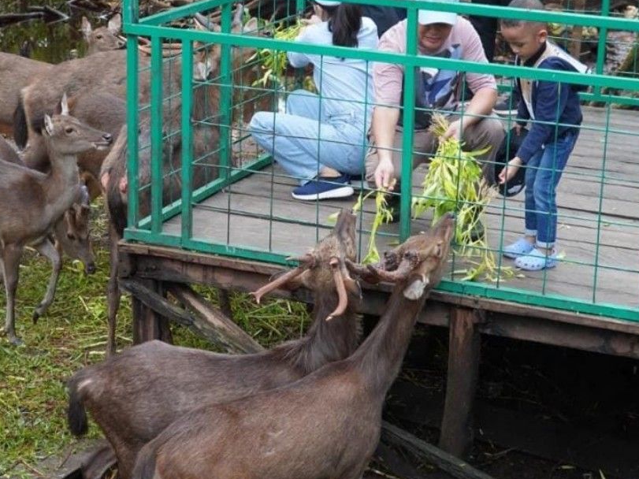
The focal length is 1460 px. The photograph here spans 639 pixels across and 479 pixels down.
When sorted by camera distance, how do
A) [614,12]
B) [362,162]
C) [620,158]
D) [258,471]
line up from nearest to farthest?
[258,471] < [362,162] < [620,158] < [614,12]

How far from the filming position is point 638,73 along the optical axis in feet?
33.4

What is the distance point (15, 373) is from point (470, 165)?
285cm

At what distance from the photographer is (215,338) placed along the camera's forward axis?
24.0 ft

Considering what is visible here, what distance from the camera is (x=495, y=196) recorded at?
23.7 ft

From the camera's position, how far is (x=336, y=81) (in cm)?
749

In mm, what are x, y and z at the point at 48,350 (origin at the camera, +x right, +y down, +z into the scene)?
(-1539, 629, 8251)

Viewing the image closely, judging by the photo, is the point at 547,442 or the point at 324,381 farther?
the point at 547,442

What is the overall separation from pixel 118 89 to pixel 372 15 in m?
2.62

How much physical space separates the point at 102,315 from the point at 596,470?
3028 millimetres

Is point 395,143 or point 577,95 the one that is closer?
point 577,95

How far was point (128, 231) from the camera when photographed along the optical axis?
727 cm

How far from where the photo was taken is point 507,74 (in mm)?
6287

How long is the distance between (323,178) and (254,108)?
1.85 metres

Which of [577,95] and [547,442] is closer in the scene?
[577,95]

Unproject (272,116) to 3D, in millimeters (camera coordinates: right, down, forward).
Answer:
(-240, -623, 7396)

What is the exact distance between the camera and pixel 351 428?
616 centimetres

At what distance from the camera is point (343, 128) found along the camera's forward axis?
24.1ft

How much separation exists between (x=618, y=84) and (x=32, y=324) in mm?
4003

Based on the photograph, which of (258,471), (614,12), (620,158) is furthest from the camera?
(614,12)

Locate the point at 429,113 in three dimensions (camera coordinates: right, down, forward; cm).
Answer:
(57, -65, 749)

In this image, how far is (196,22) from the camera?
9450 millimetres

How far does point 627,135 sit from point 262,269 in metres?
3.05
